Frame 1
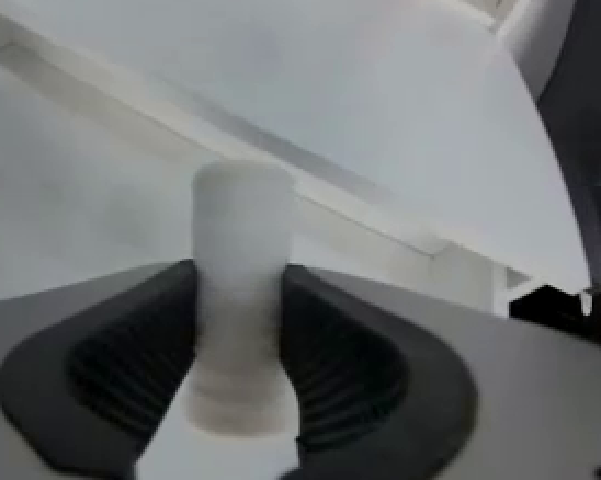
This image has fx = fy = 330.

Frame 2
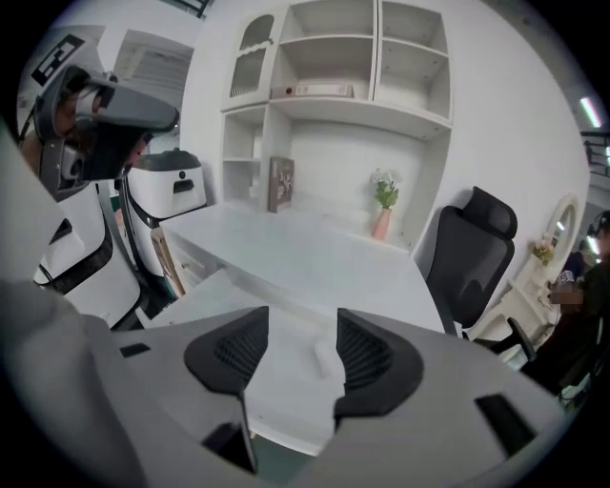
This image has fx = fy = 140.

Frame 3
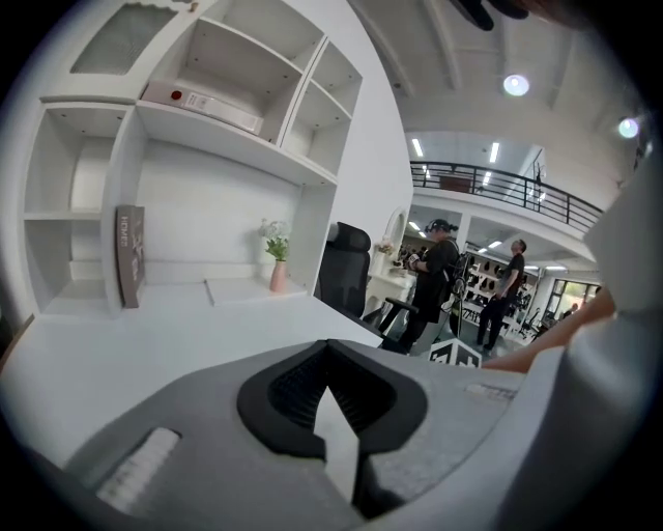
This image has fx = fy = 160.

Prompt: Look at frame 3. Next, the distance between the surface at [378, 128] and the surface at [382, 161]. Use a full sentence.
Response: distance from the surface at [378, 128] to the surface at [382, 161] is roughly 0.304 metres

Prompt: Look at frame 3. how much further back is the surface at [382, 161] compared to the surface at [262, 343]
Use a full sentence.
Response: The camera's distance to the surface at [382, 161] is greater than its distance to the surface at [262, 343] by 0.920 metres.

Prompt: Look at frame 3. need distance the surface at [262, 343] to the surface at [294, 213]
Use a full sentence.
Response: The segment joining the surface at [262, 343] and the surface at [294, 213] has a length of 0.649 metres.

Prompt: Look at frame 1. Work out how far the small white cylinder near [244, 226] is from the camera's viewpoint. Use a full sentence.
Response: From where the picture was taken, the small white cylinder near [244, 226] is about 0.109 metres away.

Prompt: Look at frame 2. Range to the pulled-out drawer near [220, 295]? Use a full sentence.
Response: The distance from the camera to the pulled-out drawer near [220, 295] is 0.381 metres.

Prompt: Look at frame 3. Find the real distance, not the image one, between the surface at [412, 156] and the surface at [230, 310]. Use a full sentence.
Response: Between the surface at [412, 156] and the surface at [230, 310], the distance is 7.342 metres.

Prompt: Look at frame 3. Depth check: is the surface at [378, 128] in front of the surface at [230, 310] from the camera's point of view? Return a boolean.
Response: false

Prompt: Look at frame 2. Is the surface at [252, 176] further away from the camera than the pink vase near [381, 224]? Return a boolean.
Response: true

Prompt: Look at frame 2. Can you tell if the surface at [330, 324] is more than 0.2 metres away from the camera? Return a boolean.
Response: true

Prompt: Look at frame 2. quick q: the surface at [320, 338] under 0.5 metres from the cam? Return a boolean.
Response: true

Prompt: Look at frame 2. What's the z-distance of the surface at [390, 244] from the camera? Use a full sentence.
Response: Seen from the camera, the surface at [390, 244] lies at a depth of 0.556 metres.

